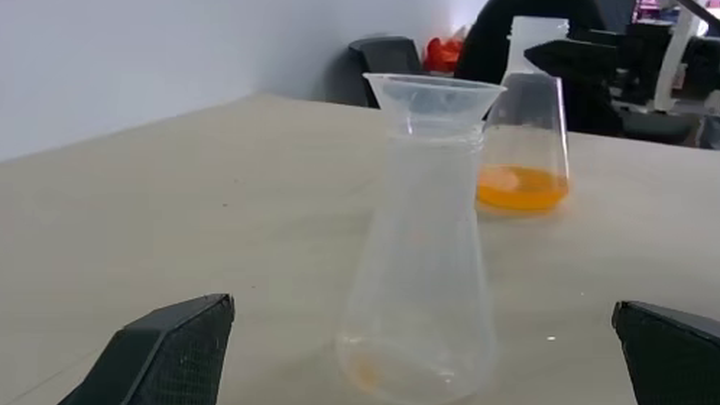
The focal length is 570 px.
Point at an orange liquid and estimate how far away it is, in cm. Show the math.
Pixel: (518, 188)
Edges: (521, 210), (524, 169)
Size in pixels = √((524 - 521)² + (210 - 169)²) = 41 px
True size ≈ 3.5 cm
Distance = focal length · true size / size in pixels = 570 · 3.5 / 41 = 48.7 cm
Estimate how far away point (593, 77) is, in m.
0.402
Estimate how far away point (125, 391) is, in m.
0.064
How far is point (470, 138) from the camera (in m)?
0.228
